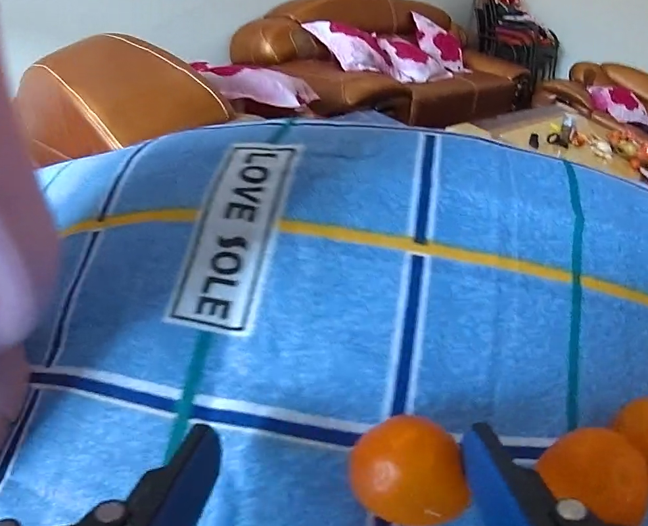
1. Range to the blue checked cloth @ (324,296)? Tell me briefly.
Looking through the camera, the blue checked cloth @ (324,296) is about 158 millimetres away.
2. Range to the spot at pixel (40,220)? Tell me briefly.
Looking through the camera, the spot at pixel (40,220) is about 95 millimetres away.
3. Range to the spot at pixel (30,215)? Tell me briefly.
Looking through the camera, the spot at pixel (30,215) is about 91 millimetres away.
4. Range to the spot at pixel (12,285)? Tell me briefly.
Looking through the camera, the spot at pixel (12,285) is about 92 millimetres away.
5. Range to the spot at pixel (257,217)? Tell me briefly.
Looking through the camera, the spot at pixel (257,217) is about 173 millimetres away.
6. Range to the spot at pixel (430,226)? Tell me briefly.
Looking through the camera, the spot at pixel (430,226) is about 171 millimetres away.
